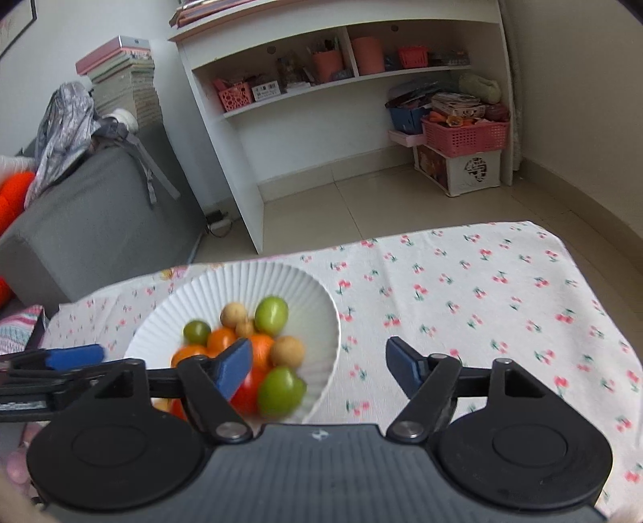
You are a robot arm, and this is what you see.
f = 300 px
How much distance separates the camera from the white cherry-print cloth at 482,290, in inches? about 9.5 inches
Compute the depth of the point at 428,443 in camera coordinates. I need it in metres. about 0.054 metres
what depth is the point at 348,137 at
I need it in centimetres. about 117.6 centimetres
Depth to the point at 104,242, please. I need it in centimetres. about 54.5 centimetres
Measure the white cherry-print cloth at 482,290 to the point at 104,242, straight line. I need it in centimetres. about 70.5 centimetres
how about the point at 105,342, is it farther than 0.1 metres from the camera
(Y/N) Y
